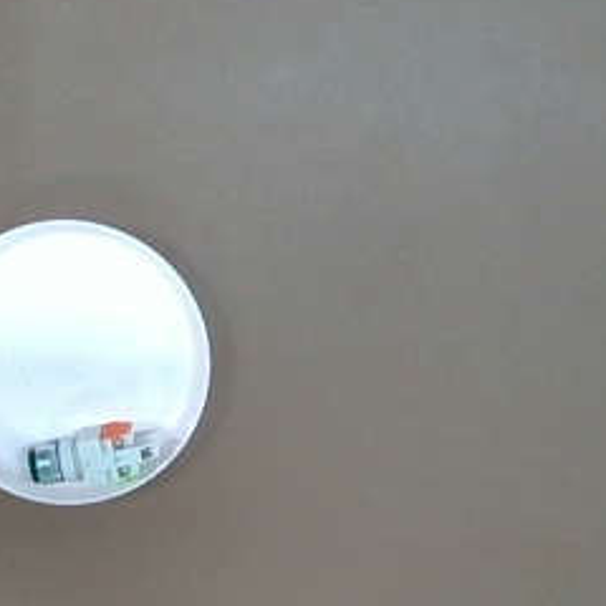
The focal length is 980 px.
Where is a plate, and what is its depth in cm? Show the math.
Pixel: (64, 332)
Edge pixels: (65, 220), (65, 503)
Apparent size = 503 - 220 = 283 px
Physical size: about 18.2 cm
Distance from the camera = focal length * physical size / apparent size = 980 * 18.2 / 283 = 63.0 cm
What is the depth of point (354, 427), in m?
0.645
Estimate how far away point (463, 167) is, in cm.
62.4
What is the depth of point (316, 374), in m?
0.641
